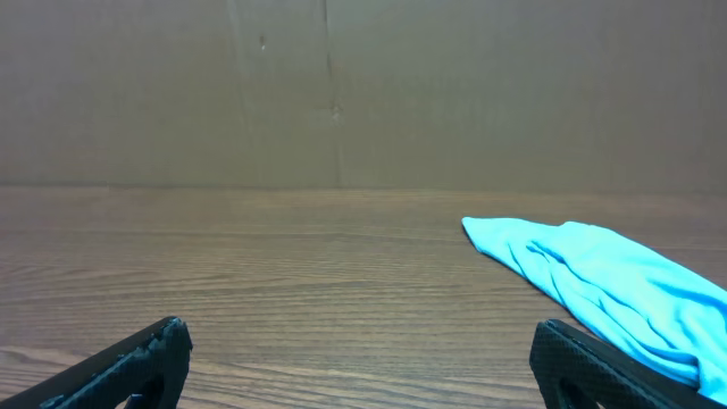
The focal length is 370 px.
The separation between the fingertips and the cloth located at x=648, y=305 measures 362 millimeters.
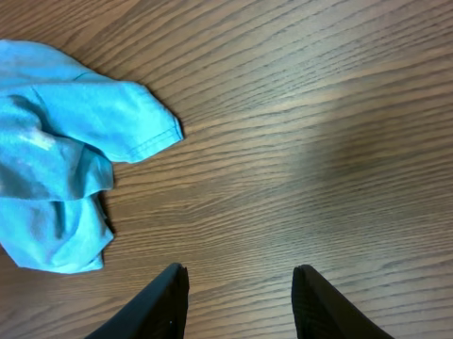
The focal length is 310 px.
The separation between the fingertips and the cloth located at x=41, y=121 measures 277 millimeters.
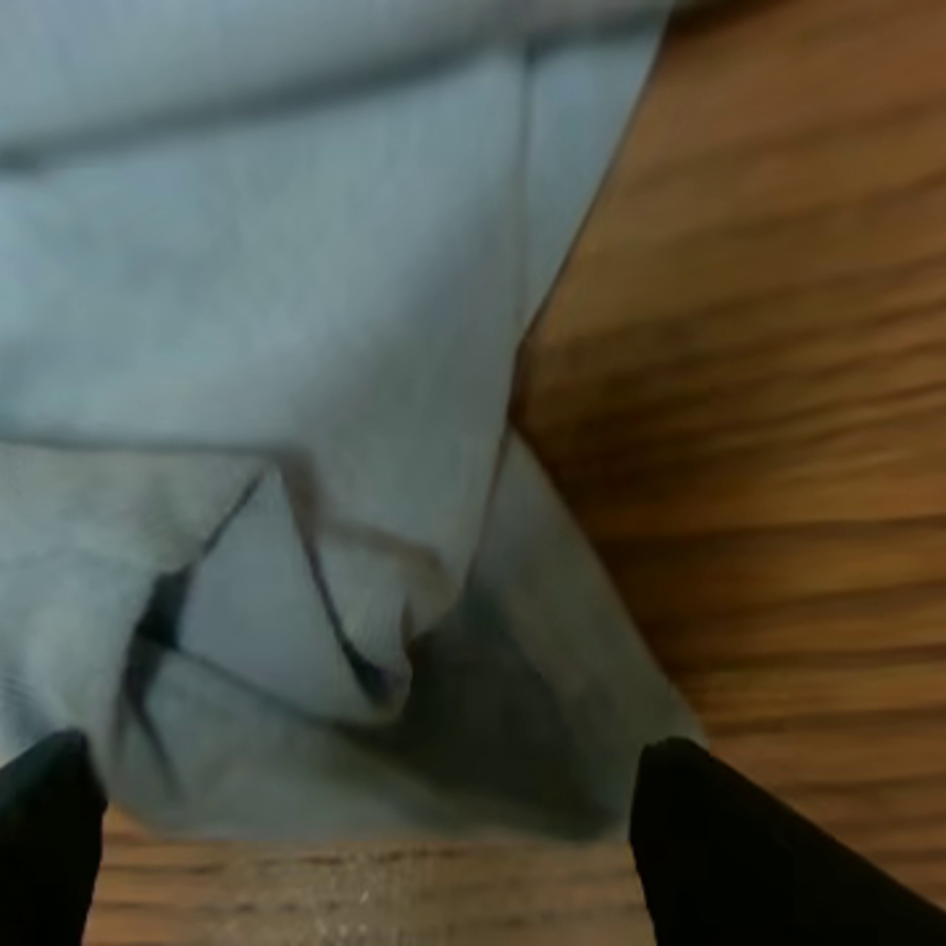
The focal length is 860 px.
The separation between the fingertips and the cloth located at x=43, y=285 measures 80 millimeters.
